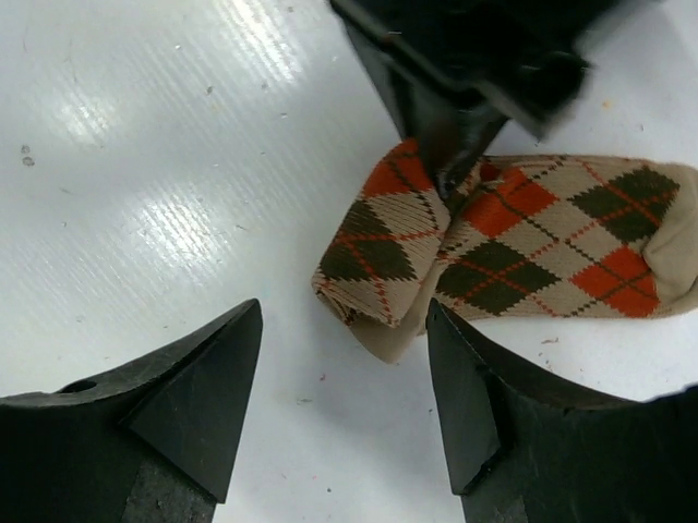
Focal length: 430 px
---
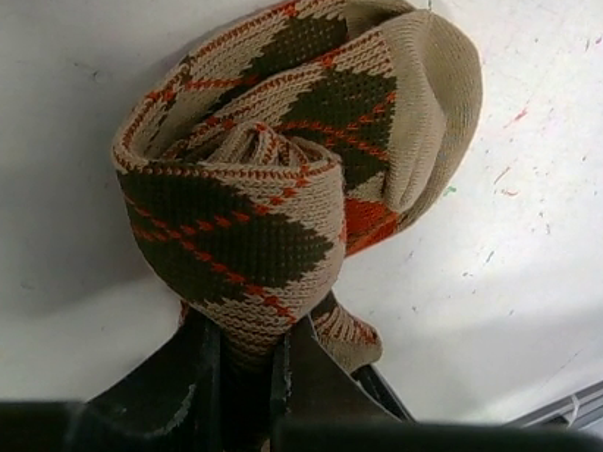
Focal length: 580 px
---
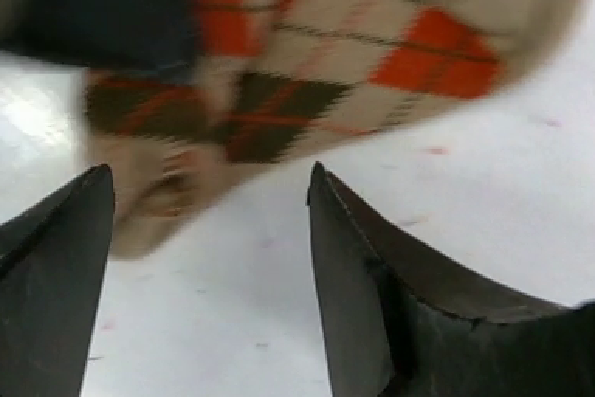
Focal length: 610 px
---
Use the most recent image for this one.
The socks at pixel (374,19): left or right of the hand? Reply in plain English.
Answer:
Right, as far as I can tell.
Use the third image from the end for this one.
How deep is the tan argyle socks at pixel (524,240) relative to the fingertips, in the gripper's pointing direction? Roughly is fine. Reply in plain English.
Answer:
Around 53 millimeters to go.
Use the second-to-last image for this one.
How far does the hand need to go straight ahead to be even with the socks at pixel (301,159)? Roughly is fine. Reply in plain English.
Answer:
7 millimeters along the approach axis.
